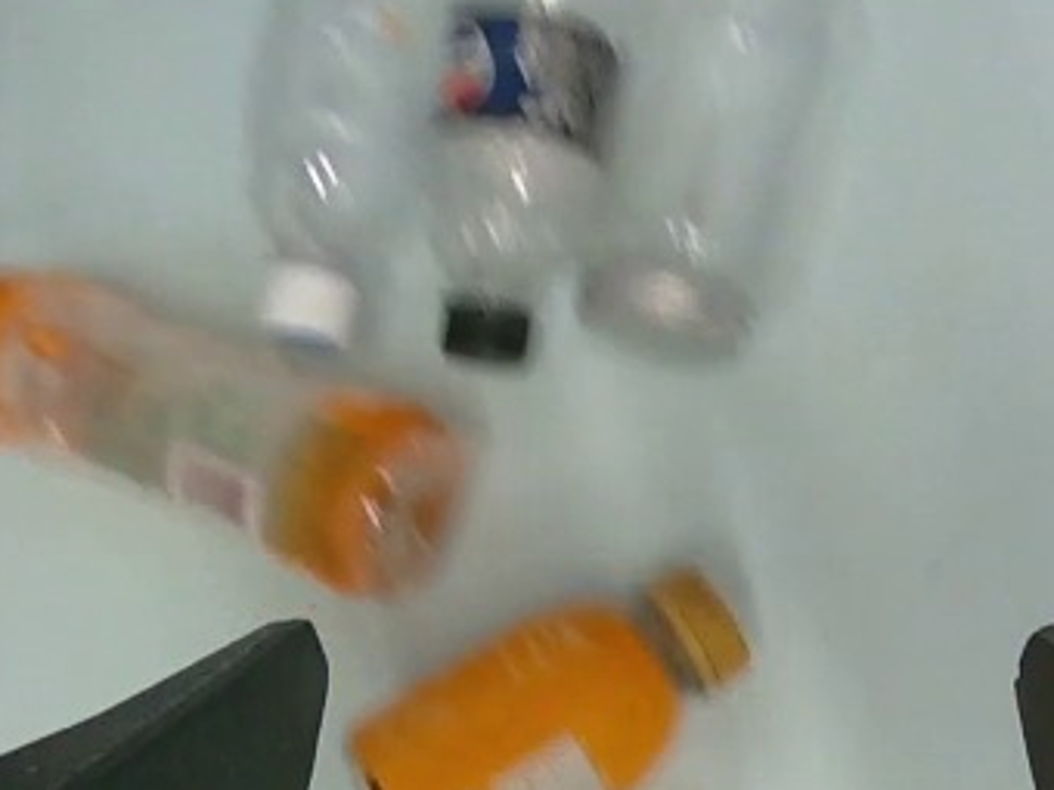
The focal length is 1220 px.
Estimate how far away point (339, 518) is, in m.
0.358
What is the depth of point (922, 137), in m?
0.415
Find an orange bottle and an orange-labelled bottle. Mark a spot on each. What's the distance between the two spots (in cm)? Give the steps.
Orange bottle: pixel (544, 729), depth ≈ 33.7 cm
Orange-labelled bottle: pixel (342, 475), depth ≈ 35.8 cm
Offset across the image ≈ 9.4 cm
Depth offset = 35.8 − 33.7 = 2.1 cm
Straight-line distance = √(offset across the image² + depth offset²) = √(9.4² + 2.1²) = 9.6 cm
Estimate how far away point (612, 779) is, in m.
0.347
